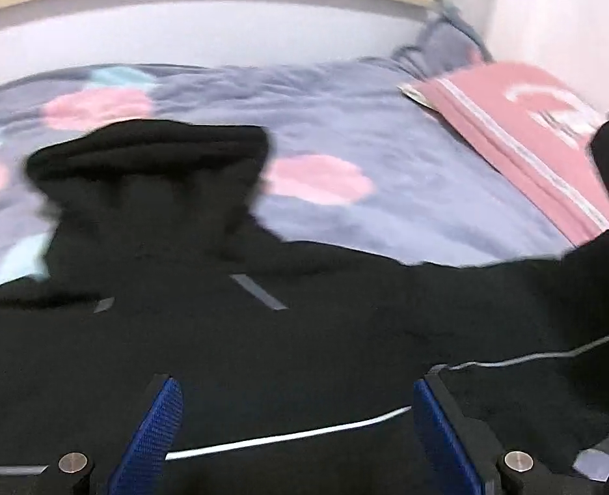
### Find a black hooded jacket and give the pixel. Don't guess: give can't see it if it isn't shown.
(179,337)

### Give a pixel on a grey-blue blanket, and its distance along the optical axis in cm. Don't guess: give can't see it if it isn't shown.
(374,122), 71.0cm

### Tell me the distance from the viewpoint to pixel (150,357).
around 27.0cm

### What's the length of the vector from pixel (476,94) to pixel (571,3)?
around 43.3cm

